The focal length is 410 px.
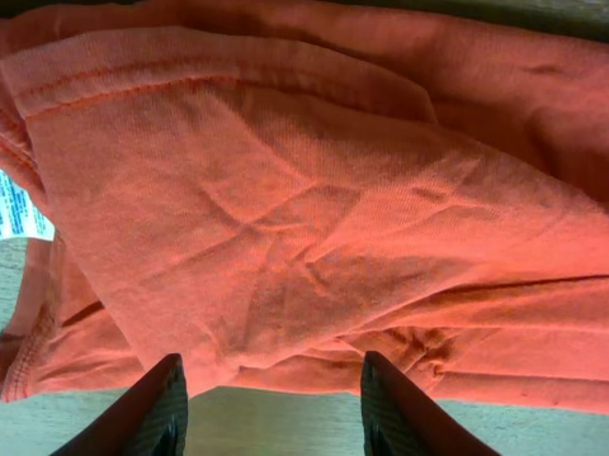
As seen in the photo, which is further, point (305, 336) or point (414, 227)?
point (305, 336)

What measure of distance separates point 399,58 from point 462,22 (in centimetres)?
2.1

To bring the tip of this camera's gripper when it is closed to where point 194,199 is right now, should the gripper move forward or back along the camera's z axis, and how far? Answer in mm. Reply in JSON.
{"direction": "forward", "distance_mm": 22}

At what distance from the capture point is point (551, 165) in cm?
14.4

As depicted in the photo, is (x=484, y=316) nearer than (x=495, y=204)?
No

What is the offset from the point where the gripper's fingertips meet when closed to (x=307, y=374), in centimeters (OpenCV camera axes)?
(0.9, 3.7, 10.3)

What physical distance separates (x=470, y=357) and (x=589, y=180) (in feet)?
0.313

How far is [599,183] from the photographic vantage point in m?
0.147

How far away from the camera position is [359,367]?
0.200m

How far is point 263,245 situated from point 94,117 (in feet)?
0.197

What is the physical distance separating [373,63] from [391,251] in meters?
0.059

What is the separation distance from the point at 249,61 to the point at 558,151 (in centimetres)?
10.6

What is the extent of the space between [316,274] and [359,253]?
0.017 meters

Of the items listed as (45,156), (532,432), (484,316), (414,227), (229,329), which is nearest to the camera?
(45,156)

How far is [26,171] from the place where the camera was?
0.120 m

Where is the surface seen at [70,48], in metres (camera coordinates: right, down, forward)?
(-0.057, -0.044, 0.096)

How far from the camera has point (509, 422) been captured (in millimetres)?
250

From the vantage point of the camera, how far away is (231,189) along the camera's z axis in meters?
0.117

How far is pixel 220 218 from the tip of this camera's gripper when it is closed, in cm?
4.9

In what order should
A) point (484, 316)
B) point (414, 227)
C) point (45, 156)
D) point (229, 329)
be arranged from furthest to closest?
point (484, 316) → point (229, 329) → point (414, 227) → point (45, 156)

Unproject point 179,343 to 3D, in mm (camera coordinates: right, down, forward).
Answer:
(-45, 42, 146)

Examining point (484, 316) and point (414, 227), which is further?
point (484, 316)

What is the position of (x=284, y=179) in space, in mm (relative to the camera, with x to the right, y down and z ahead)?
(-6, -13, 114)

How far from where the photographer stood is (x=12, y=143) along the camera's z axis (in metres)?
0.113

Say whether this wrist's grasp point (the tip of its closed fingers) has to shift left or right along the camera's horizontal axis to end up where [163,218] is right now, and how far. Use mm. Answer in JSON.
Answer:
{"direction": "left", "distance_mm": 34}

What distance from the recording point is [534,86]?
130 mm

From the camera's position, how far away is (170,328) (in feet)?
0.466
